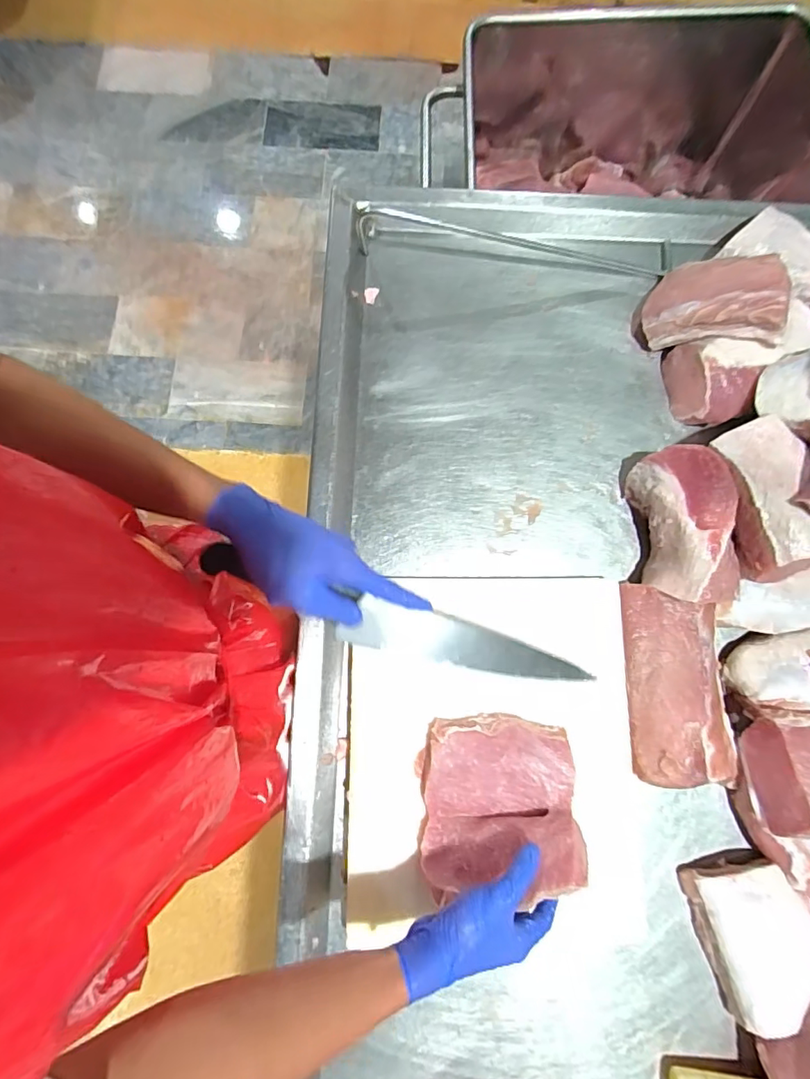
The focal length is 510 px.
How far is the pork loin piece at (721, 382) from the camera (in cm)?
62.0
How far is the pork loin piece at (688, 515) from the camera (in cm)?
57.6
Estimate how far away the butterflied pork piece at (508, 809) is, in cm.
50.1
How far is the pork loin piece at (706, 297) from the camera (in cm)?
61.4
